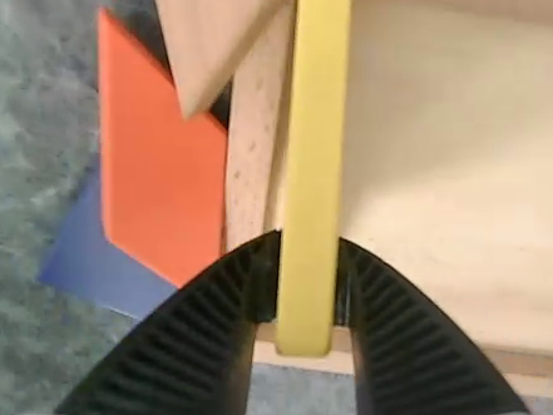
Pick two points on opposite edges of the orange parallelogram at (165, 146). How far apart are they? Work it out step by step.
Actual span ≈ 2.6 cm
Endpoints: (102, 148), (226, 145)
Apparent span = √((226 − 102)² + (148 − 145)²) = 124 px
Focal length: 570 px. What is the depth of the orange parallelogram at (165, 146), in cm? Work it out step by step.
Depth = focal length × actual span ÷ apparent span = 570 × 2.6 ÷ 124 = 12.0 cm
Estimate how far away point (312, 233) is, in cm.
10.3
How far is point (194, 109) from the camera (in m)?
0.121
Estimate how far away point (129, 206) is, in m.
0.128
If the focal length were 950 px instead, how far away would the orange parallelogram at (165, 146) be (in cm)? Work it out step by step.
Depth = focal length × actual span ÷ apparent span = 950 × 2.6 ÷ 124 = 19.9 cm
